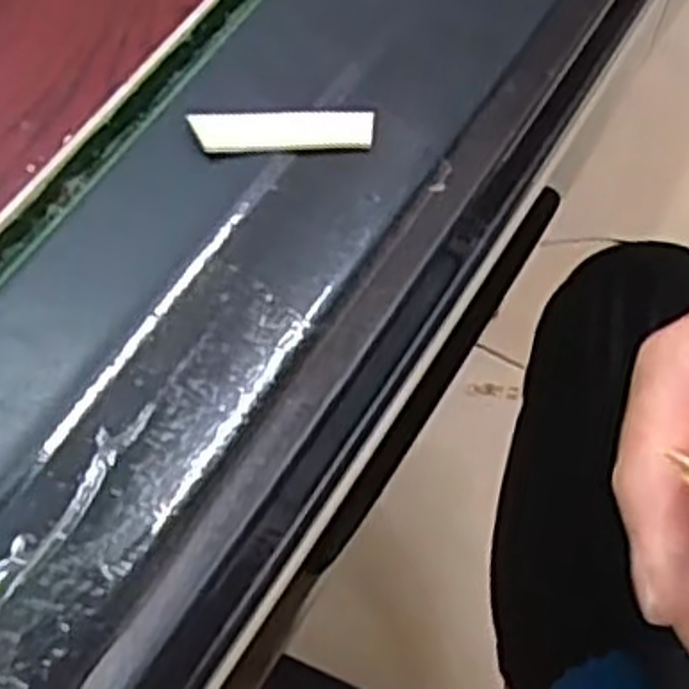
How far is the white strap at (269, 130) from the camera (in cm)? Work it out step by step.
Endpoints: (192, 134), (374, 129)
Physical size ~ 4.4 cm
Size in the image = sqrt((374 - 192)**2 + (134 - 129)**2) = 182 px
Focal length ~ 1070 px
Distance from the camera = focal length * physical size / size in the image = 1070 * 4.4 / 182 = 25.9 cm
